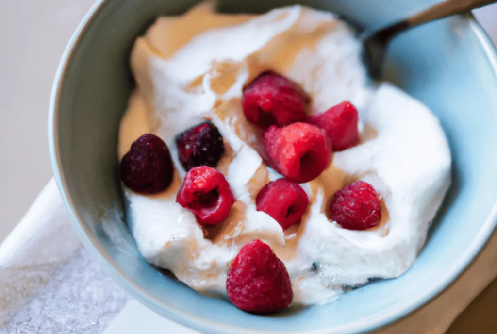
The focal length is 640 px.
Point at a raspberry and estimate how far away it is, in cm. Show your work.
Position in the image: (259, 279)
Edge pixels: (243, 245), (273, 311)
Apparent size = √((273 − 243)² + (311 − 245)²) = 72 px
Actual size ≈ 2.1 cm
Depth = focal length × actual size / apparent size = 640 × 2.1 / 72 = 18.7 cm
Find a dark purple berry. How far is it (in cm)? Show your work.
Position in the image: (147, 165)
Edge pixels: (143, 193), (151, 133)
Apparent size = √((151 − 143)² + (193 − 133)²) = 61 px
Actual size ≈ 1.9 cm
Depth = focal length × actual size / apparent size = 640 × 1.9 / 61 = 19.9 cm
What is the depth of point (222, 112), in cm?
21.1
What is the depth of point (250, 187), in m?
0.20
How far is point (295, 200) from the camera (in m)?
0.20
